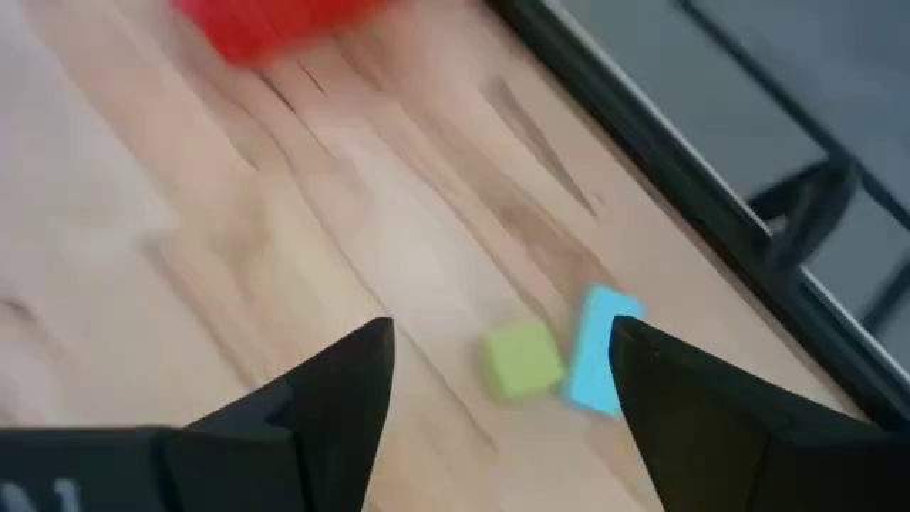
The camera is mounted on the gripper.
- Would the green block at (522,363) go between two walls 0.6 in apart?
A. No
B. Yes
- A
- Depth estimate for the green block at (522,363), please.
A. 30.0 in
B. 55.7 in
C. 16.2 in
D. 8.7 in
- D
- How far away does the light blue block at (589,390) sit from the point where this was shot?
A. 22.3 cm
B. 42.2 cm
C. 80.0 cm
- A
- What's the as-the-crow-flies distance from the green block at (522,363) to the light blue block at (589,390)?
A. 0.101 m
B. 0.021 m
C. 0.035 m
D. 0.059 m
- C
